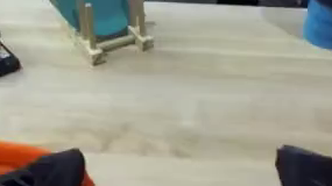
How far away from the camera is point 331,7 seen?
1.737ft

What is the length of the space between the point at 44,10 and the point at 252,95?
13.07 inches

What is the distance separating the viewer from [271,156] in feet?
1.340

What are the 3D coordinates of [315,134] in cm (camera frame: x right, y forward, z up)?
(15.4, 43.3, -4.3)

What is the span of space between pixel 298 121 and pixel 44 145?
262 mm

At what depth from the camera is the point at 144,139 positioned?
427mm

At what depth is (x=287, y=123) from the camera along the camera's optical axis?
44.4 centimetres

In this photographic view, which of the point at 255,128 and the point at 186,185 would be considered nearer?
the point at 186,185

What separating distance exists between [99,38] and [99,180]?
0.230 metres

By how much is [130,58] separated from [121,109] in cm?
9.7

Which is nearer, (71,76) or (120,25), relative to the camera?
(71,76)

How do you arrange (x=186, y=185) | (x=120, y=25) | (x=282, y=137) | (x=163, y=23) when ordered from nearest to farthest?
(x=186, y=185), (x=282, y=137), (x=120, y=25), (x=163, y=23)

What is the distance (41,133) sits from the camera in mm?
433

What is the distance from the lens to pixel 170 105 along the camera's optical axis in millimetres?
467

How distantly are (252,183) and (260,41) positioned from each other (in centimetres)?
24.6

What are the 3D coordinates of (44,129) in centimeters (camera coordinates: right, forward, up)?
(-12.4, 43.8, -3.8)

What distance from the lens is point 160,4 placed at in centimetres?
64.9

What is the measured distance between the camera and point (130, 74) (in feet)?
1.678

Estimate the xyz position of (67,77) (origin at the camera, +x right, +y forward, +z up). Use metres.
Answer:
(-0.116, 0.507, 0.018)

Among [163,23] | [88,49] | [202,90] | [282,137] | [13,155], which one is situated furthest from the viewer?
[163,23]

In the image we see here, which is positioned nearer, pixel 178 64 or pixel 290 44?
pixel 178 64

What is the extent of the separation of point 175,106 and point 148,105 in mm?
29

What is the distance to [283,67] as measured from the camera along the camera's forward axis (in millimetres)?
523
